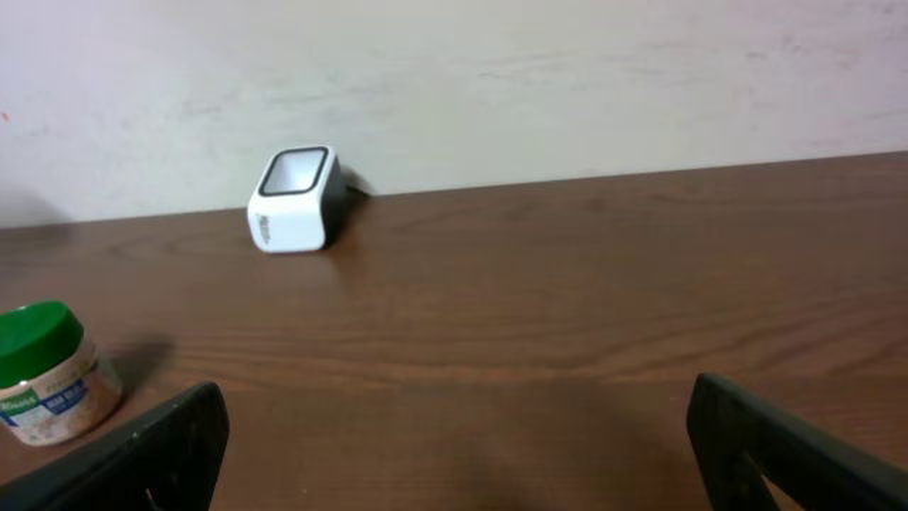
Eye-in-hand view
Give the lateral move that would center the gripper on the jar. [centimetres] Roughly is fine. Tell me briefly.
=> Probably 26 cm to the left.
How far forward is the jar, measured from the fingertips along where the gripper points? [centimetres] Roughly is fine. Tell me briefly.
=> Looks like 17 cm.
